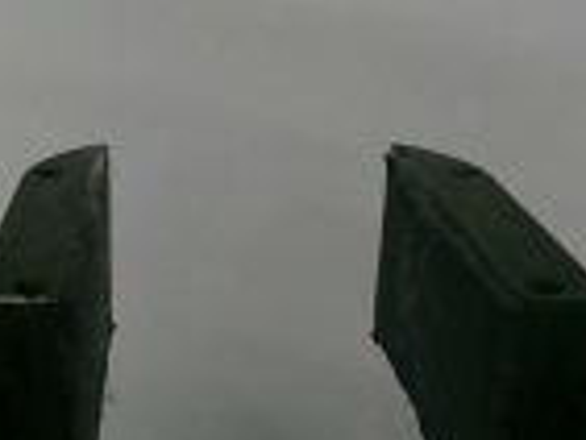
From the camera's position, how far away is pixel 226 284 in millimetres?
141

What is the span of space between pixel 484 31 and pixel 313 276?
6.5 centimetres

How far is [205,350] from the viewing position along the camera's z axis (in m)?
0.135

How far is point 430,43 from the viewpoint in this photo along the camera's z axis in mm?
173

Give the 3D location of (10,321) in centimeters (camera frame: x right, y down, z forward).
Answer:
(-2.3, 0.8, 7.1)

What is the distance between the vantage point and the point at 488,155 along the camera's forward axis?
162 mm

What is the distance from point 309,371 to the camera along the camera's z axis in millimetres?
137

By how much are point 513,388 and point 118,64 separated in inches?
4.17

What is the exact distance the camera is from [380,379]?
0.454 ft

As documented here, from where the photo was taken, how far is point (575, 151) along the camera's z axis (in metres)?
0.166

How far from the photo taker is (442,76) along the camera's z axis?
17.0 cm

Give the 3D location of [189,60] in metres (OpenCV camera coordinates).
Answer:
(-0.019, -0.029, 0.162)

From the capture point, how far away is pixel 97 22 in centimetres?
16.2

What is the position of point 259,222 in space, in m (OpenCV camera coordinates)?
(-0.006, 0.000, 0.148)

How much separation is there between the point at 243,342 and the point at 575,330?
7.2 cm

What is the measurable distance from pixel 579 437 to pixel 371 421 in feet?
0.205
